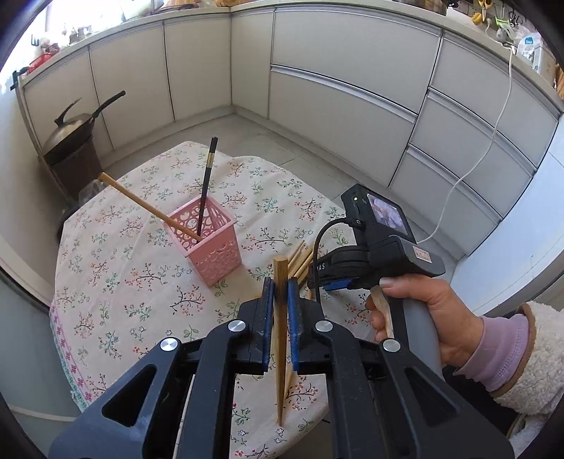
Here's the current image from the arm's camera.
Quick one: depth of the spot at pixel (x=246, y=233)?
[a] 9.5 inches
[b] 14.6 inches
b
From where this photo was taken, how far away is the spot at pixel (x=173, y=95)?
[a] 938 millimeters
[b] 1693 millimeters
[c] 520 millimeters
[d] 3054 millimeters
a
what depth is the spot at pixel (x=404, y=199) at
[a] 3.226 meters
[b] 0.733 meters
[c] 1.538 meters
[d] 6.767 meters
b
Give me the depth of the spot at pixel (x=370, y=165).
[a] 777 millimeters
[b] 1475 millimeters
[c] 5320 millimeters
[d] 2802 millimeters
a
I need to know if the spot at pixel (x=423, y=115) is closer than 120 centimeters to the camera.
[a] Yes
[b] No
a
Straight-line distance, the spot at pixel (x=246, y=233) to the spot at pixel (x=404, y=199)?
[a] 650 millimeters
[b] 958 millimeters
a
